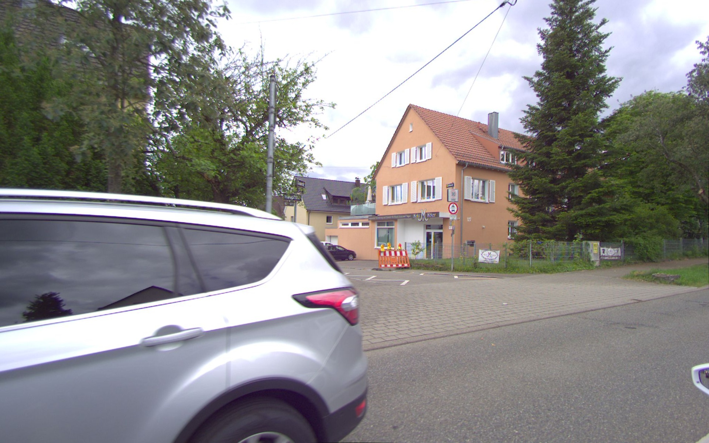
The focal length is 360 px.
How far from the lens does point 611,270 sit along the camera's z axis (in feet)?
47.3

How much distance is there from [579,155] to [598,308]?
1470 centimetres

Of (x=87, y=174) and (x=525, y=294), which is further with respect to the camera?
(x=525, y=294)

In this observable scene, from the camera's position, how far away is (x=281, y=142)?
36.1 feet

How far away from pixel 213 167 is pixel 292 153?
8.88ft

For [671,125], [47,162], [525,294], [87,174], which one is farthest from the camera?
[671,125]

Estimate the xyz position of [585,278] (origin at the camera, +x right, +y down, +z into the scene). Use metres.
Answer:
(7.70, 1.76, 12.26)

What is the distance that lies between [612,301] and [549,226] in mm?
11704

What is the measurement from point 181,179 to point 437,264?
12.6 meters

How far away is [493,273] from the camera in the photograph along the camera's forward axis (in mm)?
14002

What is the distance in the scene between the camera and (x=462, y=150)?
26830 millimetres

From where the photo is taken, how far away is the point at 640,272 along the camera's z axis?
12809 mm

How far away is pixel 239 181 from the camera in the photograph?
32.7ft

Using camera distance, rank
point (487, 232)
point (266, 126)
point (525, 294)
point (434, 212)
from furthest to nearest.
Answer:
1. point (487, 232)
2. point (434, 212)
3. point (525, 294)
4. point (266, 126)

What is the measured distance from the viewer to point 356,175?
5834 cm

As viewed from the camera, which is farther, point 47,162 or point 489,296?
point 489,296

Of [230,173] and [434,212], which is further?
[434,212]

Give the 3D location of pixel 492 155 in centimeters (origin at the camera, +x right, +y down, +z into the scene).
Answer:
(1065, -516, 2861)

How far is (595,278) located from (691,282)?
2571 millimetres

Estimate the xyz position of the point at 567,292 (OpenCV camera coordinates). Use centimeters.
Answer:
(547, 171, 948)

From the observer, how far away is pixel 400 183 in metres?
30.3

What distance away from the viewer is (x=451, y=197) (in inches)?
692

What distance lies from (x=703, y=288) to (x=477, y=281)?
620 cm
